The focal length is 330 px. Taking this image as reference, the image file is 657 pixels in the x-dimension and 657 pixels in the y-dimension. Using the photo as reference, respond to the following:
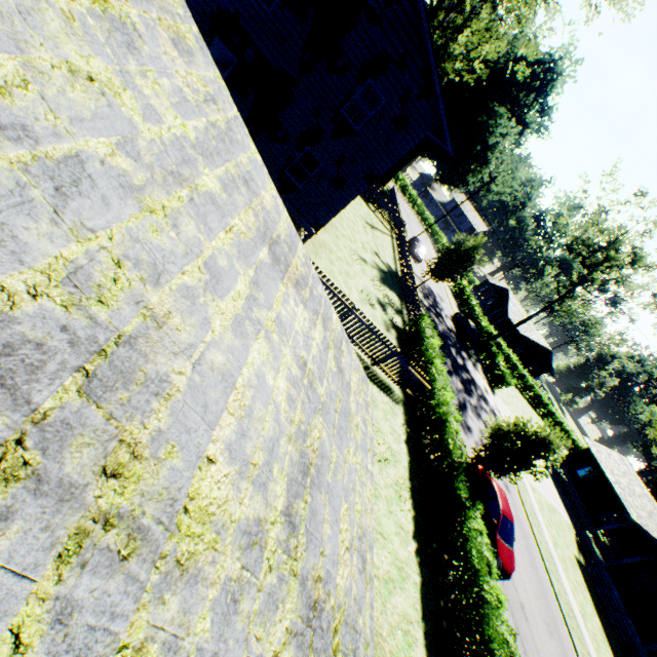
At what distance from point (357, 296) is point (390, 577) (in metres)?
13.7

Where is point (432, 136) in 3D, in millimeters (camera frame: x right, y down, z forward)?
(5620, -10382, 17719)

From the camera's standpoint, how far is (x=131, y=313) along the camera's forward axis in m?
1.53

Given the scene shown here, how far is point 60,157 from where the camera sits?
1.41 meters

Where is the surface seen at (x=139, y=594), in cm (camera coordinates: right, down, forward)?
(-71, 100, 123)

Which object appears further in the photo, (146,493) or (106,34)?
(106,34)

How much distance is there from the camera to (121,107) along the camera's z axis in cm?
182

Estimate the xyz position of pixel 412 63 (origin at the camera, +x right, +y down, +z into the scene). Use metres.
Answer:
(3.18, -10.09, 12.48)

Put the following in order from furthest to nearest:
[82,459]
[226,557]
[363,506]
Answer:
[363,506]
[226,557]
[82,459]

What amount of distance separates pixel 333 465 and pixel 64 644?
2342 millimetres

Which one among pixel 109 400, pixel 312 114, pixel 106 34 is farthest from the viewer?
pixel 312 114

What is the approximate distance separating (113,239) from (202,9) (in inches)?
633

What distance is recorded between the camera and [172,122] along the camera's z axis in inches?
87.8

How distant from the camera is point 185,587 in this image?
1.41 meters

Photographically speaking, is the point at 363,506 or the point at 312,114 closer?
the point at 363,506

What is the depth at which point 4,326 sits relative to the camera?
1.07 m

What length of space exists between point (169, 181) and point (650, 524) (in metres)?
46.9

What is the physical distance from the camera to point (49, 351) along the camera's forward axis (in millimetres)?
1171

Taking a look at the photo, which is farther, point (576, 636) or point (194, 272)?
point (576, 636)

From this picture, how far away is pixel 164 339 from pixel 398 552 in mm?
11943

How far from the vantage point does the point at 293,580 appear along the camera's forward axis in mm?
2107

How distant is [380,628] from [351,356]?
8433mm

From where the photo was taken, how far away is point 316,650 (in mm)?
2141
